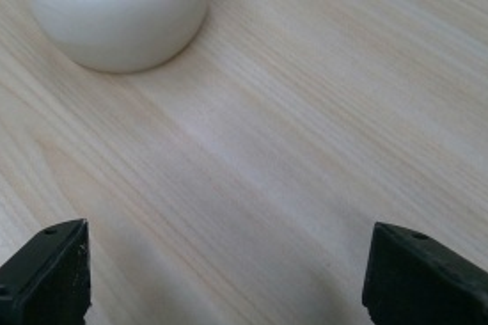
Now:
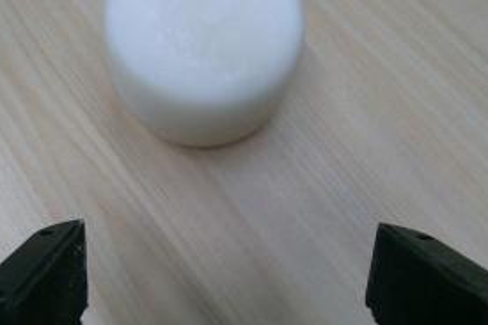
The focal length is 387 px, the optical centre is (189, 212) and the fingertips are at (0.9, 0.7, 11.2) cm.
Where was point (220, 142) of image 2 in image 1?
[151, 64]
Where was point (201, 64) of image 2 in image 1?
out of view
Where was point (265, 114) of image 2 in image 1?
[188, 29]
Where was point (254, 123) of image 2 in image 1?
[179, 40]
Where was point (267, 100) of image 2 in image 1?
out of view
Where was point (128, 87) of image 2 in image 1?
[43, 11]
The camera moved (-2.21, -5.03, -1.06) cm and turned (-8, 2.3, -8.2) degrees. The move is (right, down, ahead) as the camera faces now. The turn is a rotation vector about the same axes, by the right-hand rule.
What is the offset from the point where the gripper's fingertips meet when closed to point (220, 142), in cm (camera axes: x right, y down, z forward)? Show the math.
Match in image 1: (151, 64)
Lens distortion: small
With the camera's turn undone = (151, 64) rotated by (8, -2.3, 8.2) degrees = (159, -8)
Shift in y = -8 - 142 = -150 px
Pixels from centre = -8 - 212 = -220 px
Depth = (focal length * move down - pixels from centre * move ahead) / shift = (387 * (-5.03) - (-220) * (-1.06)) / (-150) = (-1946.61 - 233.2) / (-150) = -2179.81 / (-150) = 14.5 cm
Right of the camera = (x - centre x) * depth / focal length = (220 - 189) * 14.5 / 387 = 1.2 cm
Down from the camera = (y - centre y) * depth / focal length = (142 - 212) * 14.5 / 387 = -2.6 cm
Offset = (right, down, depth) - fingertips = (1.2, -2.6, 14.5) - (0.9, 0.7, 11.2) = (0.3, -3.3, 3.3) cm
Between the fingers? no
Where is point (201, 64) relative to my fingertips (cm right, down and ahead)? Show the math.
Match in image 1: out of view, so can't triangulate
Estimated depth: about 11.3 cm
Right of the camera = (x - centre x) * depth / focal length = (201 - 189) * 11.3 / 387 = 0.4 cm
Down from the camera = (y - centre y) * depth / focal length = (64 - 212) * 11.3 / 387 = -4.3 cm
Offset = (right, down, depth) - fingertips = (0.4, -4.3, 11.3) - (0.9, 0.7, 11.2) = (-0.5, -5.0, 0.1) cm
Between the fingers? no
